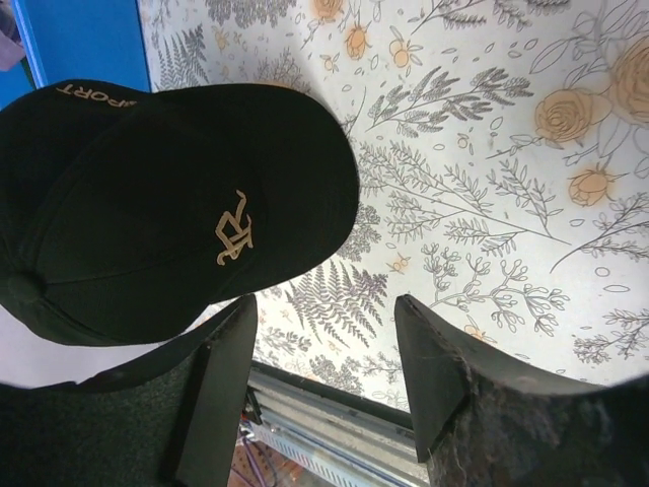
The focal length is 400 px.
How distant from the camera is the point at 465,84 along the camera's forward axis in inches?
9.12

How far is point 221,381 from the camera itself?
0.103 metres

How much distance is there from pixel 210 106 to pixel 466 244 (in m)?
0.202

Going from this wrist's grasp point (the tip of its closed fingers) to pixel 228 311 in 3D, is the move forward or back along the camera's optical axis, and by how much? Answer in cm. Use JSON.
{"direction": "back", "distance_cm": 2.3}

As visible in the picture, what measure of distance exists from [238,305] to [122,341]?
0.462ft

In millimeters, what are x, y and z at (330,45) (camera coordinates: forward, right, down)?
(288, 1, -148)

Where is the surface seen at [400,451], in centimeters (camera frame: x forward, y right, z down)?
(41.1, 7.5, 21.2)

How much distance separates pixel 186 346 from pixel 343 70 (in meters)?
0.251

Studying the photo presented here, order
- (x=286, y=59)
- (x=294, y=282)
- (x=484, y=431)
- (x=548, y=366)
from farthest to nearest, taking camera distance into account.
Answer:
(x=294, y=282)
(x=286, y=59)
(x=548, y=366)
(x=484, y=431)

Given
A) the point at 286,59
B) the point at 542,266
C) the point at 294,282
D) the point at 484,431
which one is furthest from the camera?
the point at 294,282

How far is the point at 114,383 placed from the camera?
7.2cm

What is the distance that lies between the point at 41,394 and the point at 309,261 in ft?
0.996

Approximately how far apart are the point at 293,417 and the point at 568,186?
0.473 meters

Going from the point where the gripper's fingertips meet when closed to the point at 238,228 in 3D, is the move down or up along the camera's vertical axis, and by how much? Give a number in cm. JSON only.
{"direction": "up", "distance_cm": 3.1}

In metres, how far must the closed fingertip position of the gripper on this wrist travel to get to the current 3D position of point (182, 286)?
0.122

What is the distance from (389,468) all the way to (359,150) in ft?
1.132

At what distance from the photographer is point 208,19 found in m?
0.374

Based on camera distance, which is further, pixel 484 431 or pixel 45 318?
pixel 45 318

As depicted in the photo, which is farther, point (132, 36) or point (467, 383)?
point (132, 36)

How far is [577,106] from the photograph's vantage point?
197 millimetres

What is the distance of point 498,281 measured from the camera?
0.862 ft

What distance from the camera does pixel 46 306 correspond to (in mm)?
207

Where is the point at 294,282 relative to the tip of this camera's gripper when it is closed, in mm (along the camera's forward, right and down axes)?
(283, -36, 19)

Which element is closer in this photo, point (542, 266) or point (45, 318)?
point (45, 318)

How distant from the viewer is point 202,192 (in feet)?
0.787

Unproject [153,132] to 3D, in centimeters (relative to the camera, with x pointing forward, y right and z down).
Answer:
(23.5, -10.4, -6.9)

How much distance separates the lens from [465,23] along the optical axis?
0.721 ft
